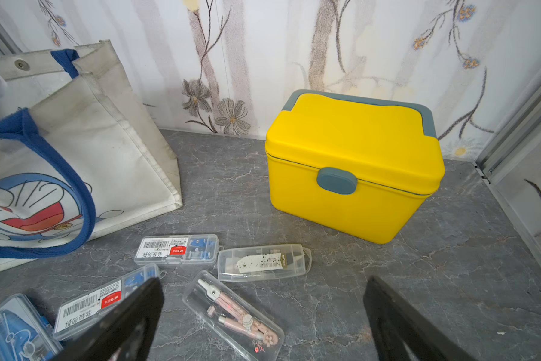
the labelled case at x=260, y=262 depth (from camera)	11.7 in
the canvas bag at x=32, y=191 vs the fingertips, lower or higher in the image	higher
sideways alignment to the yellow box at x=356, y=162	4.4 in to the right
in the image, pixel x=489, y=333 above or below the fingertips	below
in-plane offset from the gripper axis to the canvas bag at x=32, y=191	10.4 in to the left, 1.2 in down
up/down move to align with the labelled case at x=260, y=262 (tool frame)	5.9 in down
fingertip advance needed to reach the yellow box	6.1 in
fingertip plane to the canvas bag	5.4 in
